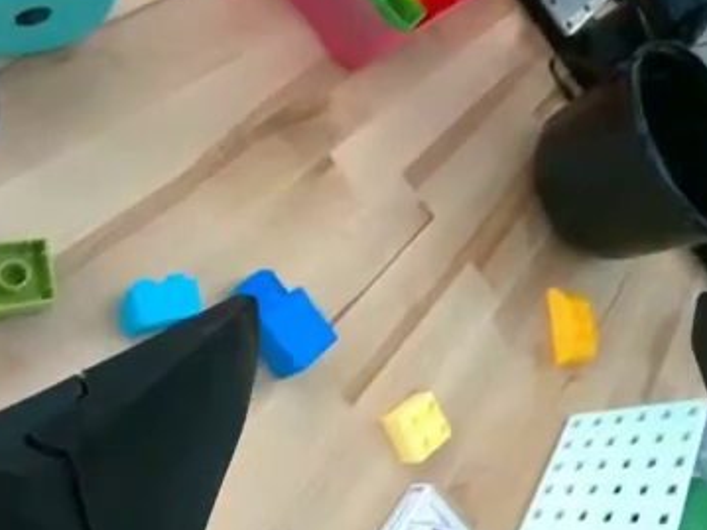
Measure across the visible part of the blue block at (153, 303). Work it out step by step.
Actual size ≈ 3.8 cm
Edge pixels: (121, 313), (198, 291)
Size in the image = sqrt((198 - 121)^2 + (313 - 291)^2) = 80 px
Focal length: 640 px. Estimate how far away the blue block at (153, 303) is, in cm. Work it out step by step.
Depth = focal length * actual size / size in the image = 640 * 3.8 / 80 = 30.4 cm
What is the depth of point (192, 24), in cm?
41.4
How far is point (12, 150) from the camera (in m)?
0.33
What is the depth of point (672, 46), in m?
0.54
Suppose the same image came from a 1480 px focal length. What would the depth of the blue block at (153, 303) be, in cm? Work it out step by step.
Depth = focal length * actual size / size in the image = 1480 * 3.8 / 80 = 70.3 cm
